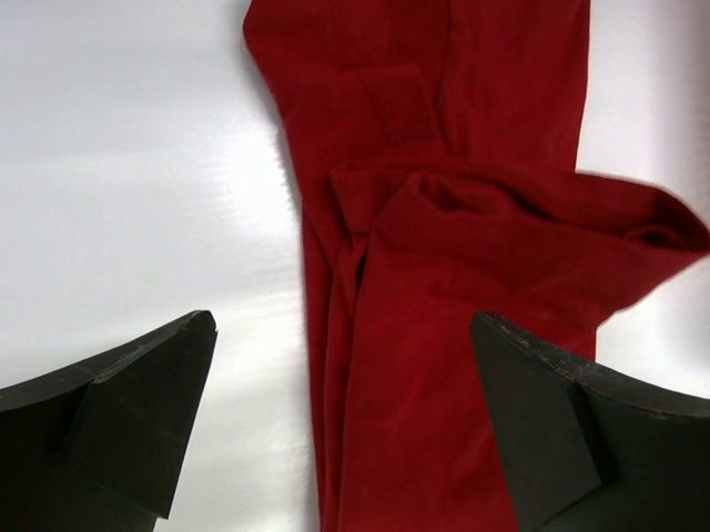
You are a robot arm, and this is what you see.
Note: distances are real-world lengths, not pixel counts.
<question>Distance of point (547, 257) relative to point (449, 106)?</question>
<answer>Around 8.8 centimetres</answer>
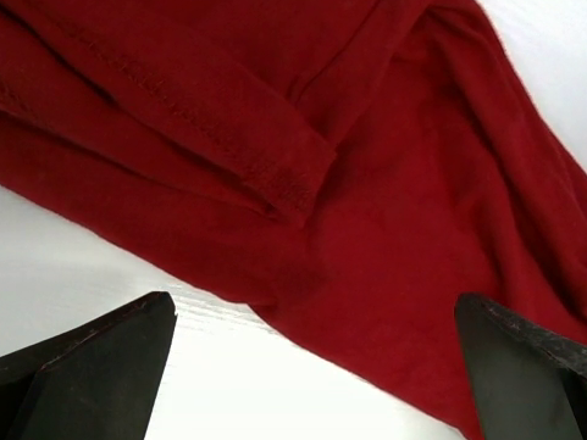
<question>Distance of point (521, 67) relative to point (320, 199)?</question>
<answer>Around 11.8 centimetres</answer>
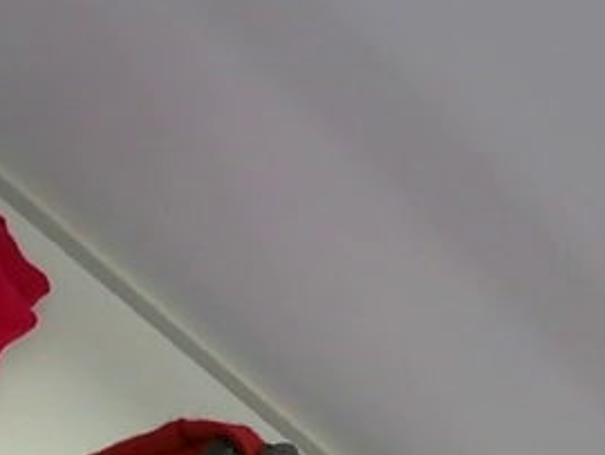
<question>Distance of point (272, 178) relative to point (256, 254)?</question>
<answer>Around 7.0 centimetres</answer>
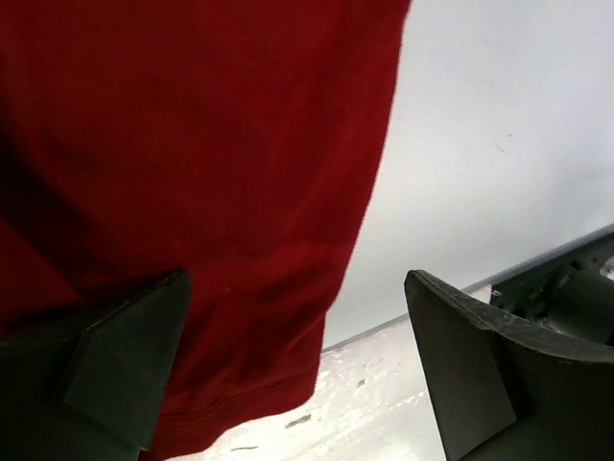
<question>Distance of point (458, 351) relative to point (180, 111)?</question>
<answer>Around 10.4 centimetres</answer>
